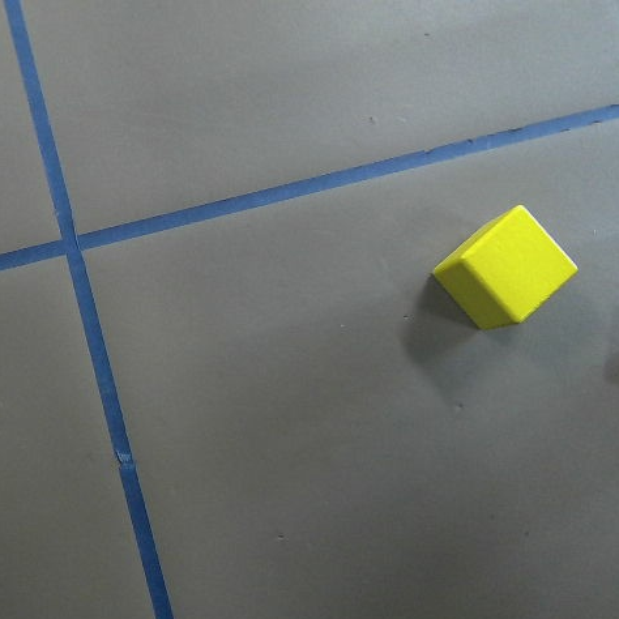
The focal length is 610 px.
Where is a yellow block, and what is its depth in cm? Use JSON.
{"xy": [509, 267], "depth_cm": 33.9}
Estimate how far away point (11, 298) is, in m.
0.368
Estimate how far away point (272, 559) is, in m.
0.360
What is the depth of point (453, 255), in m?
0.372
